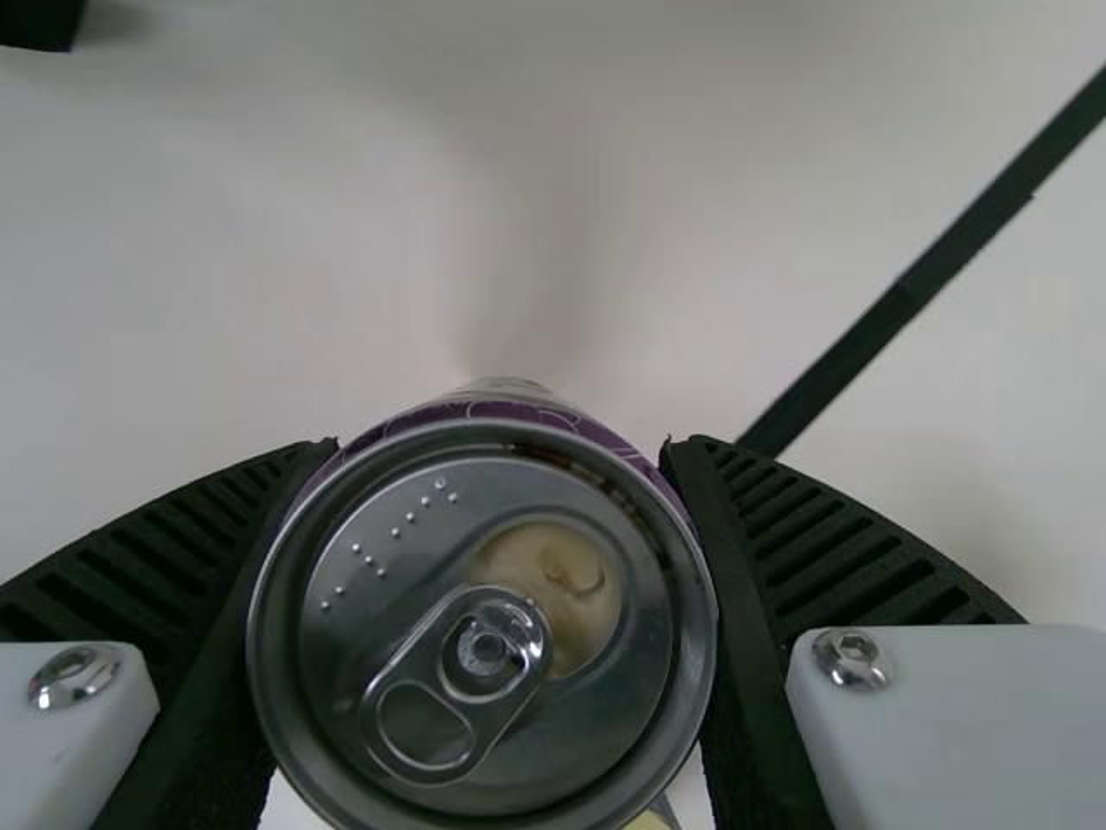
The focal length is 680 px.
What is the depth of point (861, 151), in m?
0.289
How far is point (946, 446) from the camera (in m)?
0.310
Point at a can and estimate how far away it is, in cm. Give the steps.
Position in the image: (481, 635)
Endpoints: (253, 604), (714, 604)
Apparent size = 714 - 253 = 461 px
Actual size ≈ 5.5 cm
Depth = focal length * actual size / apparent size = 680 * 5.5 / 461 = 8.1 cm
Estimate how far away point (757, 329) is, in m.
0.292
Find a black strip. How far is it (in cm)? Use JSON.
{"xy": [1008, 194], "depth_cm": 30.0}
